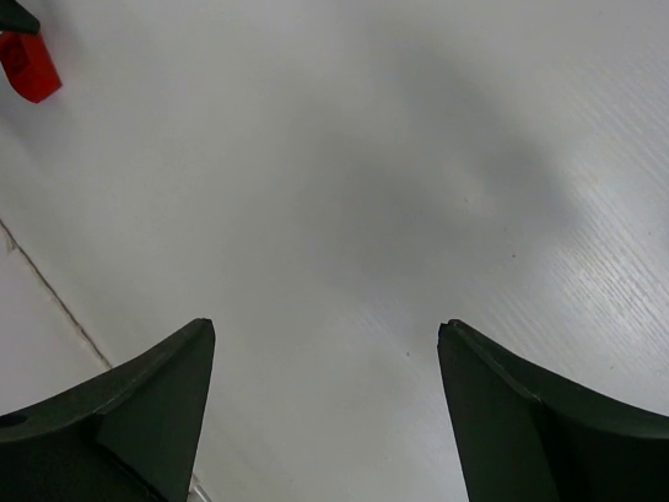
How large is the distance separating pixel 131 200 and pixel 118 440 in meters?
0.356

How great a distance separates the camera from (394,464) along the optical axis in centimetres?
35.7

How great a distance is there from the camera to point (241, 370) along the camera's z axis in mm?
391

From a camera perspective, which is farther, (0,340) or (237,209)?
(0,340)

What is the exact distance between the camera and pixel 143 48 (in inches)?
14.86

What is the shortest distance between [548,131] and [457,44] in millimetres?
77

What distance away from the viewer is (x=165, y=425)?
4.07 inches

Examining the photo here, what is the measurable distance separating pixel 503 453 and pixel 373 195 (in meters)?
0.250

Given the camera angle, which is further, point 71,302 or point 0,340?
point 0,340

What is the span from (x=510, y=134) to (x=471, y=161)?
27 mm

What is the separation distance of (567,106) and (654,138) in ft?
0.165

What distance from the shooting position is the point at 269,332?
1.235 feet

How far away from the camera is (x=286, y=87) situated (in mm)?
342

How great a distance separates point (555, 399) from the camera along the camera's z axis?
83mm

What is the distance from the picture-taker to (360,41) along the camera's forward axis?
0.320 meters

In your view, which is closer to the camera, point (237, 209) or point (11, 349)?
point (237, 209)

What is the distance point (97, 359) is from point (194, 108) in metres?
0.245

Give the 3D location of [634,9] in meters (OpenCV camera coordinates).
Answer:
(0.165, -0.134, 0.267)

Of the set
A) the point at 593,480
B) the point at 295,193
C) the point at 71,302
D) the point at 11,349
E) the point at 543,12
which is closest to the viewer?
the point at 593,480

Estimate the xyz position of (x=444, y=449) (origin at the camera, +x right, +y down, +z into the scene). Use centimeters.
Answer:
(7.9, 14.3, 34.2)

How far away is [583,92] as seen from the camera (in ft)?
0.921

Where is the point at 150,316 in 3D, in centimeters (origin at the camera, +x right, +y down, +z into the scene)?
(-15.9, 5.6, 41.4)

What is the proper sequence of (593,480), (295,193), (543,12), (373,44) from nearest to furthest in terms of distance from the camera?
(593,480)
(543,12)
(373,44)
(295,193)
